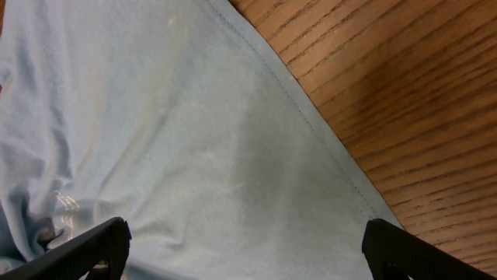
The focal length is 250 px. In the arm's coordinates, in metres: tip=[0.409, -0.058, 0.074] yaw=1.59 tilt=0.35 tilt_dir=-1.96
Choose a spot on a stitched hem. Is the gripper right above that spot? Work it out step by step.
Stitched hem: at (311, 125)
Where the gripper would land: (285, 157)
Offset right in the image ≈ 0.015 m
Offset up in the image ≈ 0.024 m
Image right, in the arm's axes = (cos(yaw), sin(yaw)) = (cos(1.59), sin(1.59)) = (-0.019, 1.000)
Image up, in the arm's axes = (-sin(yaw), cos(yaw)) = (-1.000, -0.019)
Move = offset right × image right + offset up × image up = 0.015 × (-0.019, 1.000) + 0.024 × (-1.000, -0.019) = (-0.024, 0.015) m
Target = tip + move = (0.409, -0.058) + (-0.024, 0.015) = (0.385, -0.043) m
Distance to move = √((-0.024)² + 0.015²) = 0.028 m
Lined up (within 0.02 m)? 0.028 ≥ 0.02, so no
